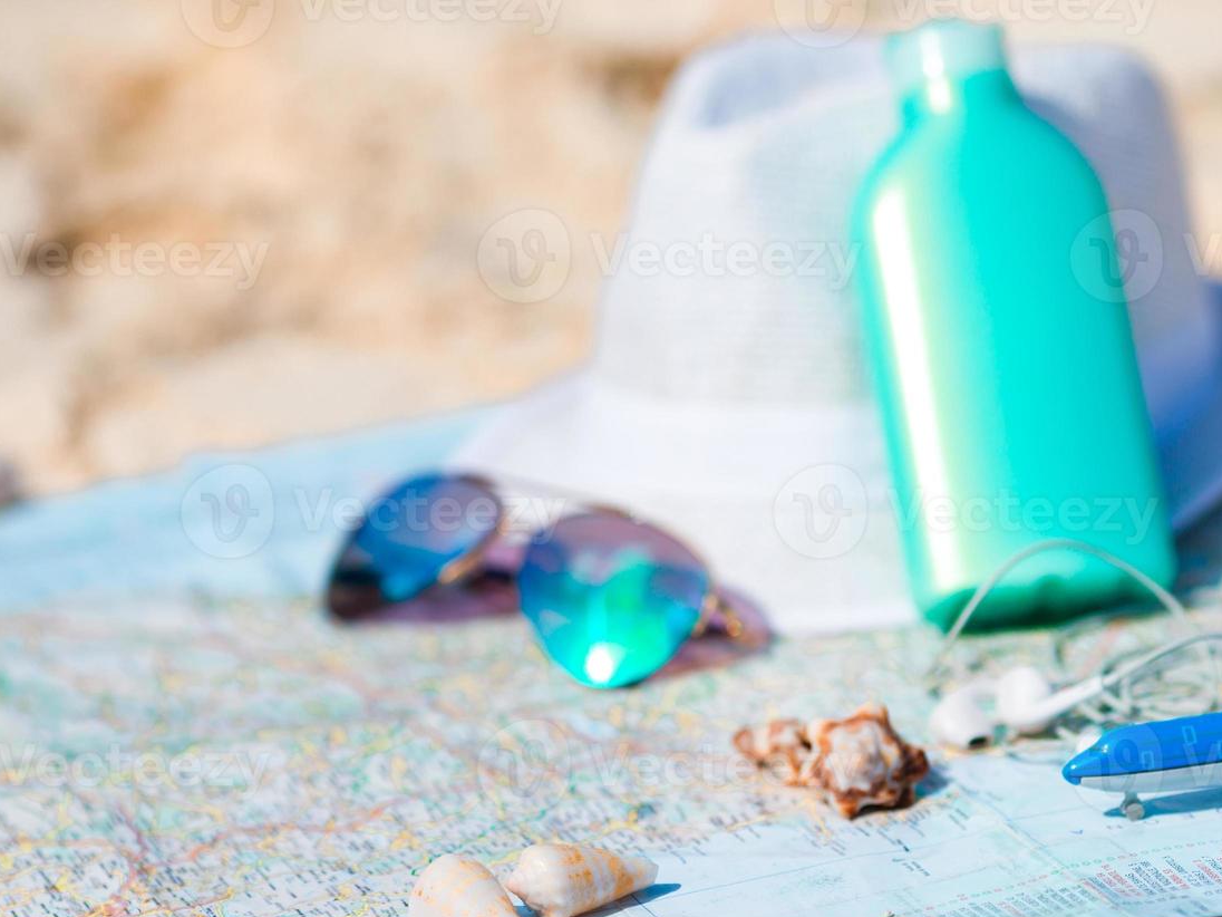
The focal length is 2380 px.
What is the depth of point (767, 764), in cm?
58.1
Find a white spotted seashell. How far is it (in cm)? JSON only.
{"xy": [575, 879], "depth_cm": 52.1}
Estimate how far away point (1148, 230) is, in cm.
67.9
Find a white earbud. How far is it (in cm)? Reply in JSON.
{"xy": [1008, 706], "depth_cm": 58.4}
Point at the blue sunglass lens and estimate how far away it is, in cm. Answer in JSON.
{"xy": [411, 541], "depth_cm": 70.4}
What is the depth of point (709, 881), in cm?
53.7
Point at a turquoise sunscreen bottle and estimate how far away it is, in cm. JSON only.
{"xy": [1001, 349], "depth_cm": 63.1}
